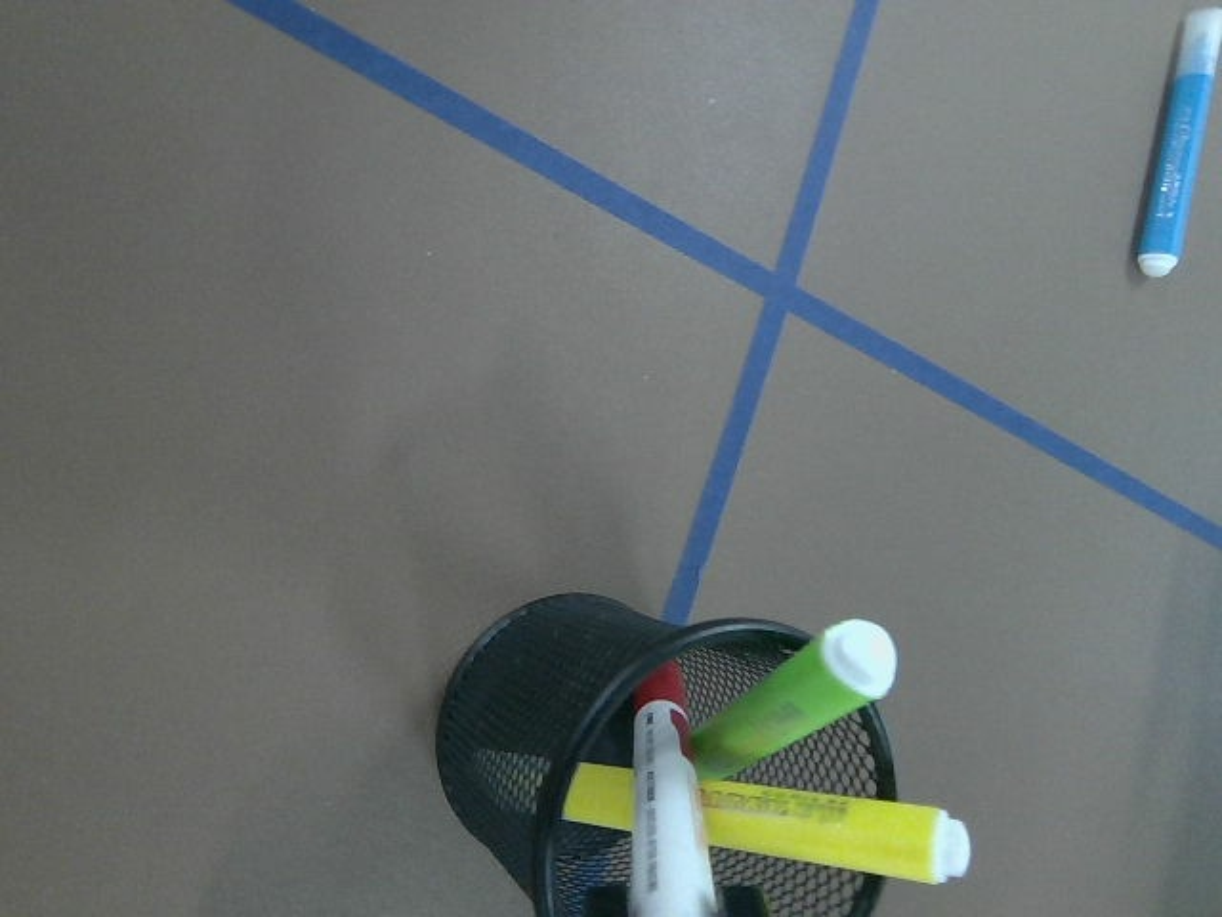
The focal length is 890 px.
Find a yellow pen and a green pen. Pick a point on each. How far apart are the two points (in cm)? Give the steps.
Yellow pen: at (764, 810), depth ≈ 18.9 cm
Green pen: at (791, 696), depth ≈ 17.0 cm
Difference in the image plane ≈ 3.0 cm
Depth difference = 18.9 − 17.0 = 1.9 cm
Distance = √(difference in the image plane² + depth difference²) = √(3.0² + 1.9²) = 3.6 cm
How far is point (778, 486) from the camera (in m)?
0.307
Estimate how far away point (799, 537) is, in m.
0.311
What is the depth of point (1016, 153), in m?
0.359
